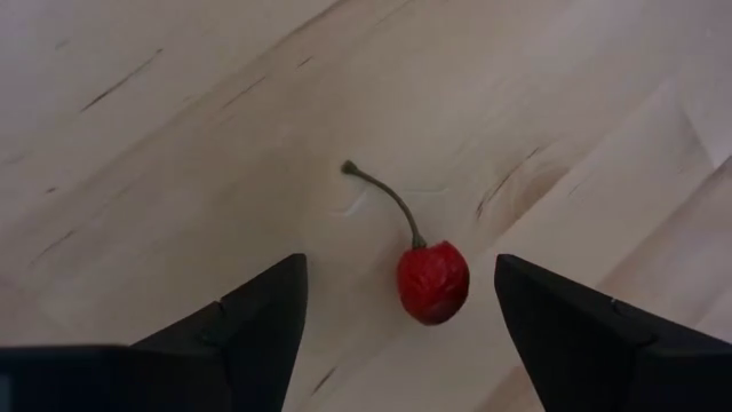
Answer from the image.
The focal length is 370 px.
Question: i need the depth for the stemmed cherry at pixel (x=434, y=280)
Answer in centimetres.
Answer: 9.8 centimetres from the camera.

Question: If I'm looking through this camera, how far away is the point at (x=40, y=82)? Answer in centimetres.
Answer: Approximately 8.7 centimetres.

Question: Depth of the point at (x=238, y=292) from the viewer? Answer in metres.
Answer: Depth: 0.079 metres.

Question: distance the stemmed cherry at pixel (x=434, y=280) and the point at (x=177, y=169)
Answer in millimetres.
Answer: roughly 73 millimetres

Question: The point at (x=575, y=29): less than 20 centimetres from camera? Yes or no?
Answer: yes

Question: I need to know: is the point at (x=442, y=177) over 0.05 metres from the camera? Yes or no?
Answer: yes

